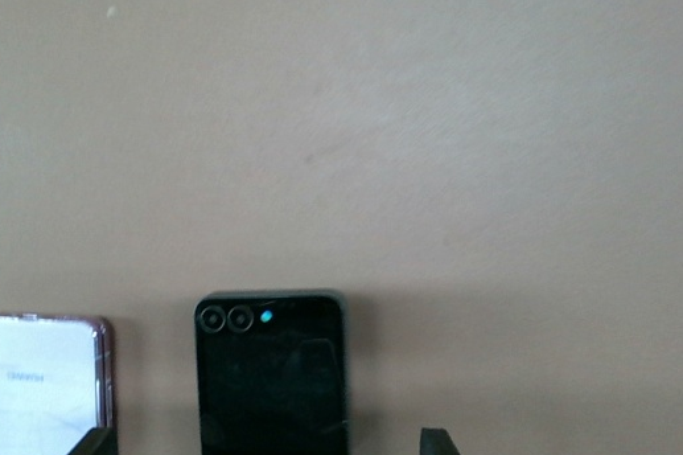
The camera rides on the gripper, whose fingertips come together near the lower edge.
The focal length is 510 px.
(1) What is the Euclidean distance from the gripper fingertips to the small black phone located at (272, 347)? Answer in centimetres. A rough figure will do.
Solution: approx 7 cm
